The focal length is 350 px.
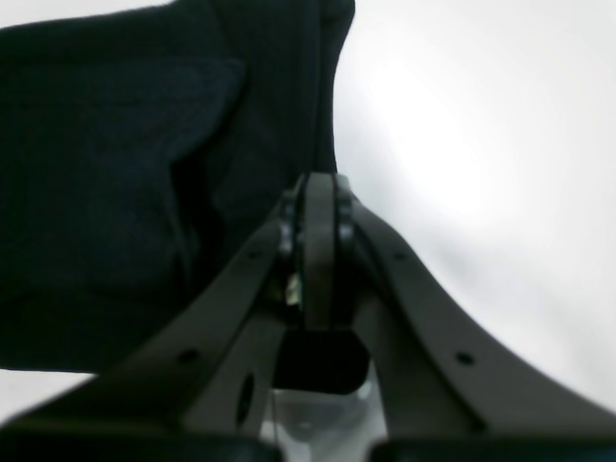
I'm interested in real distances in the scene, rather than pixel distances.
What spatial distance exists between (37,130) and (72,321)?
3.84 inches

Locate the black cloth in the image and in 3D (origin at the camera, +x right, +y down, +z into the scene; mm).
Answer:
(106, 193), at (-98, -18, 176)

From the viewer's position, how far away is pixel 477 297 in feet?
0.598

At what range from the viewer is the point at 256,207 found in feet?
0.564

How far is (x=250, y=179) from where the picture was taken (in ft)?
0.568

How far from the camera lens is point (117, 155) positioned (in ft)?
0.578

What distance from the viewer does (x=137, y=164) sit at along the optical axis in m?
0.174

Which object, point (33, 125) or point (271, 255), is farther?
point (33, 125)

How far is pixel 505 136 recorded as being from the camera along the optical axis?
0.176 metres

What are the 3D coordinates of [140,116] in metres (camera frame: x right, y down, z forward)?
(-0.082, -0.056, 0.175)

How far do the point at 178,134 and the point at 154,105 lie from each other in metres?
0.019

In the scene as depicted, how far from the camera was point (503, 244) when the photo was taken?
0.586 feet

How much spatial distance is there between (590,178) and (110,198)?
241 mm

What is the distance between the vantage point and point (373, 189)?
187mm

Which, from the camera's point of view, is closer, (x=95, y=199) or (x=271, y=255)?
(x=271, y=255)

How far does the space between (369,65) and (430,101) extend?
37 mm

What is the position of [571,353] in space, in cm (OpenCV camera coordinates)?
(13.9, 6.5, 17.8)

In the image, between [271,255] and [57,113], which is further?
[57,113]
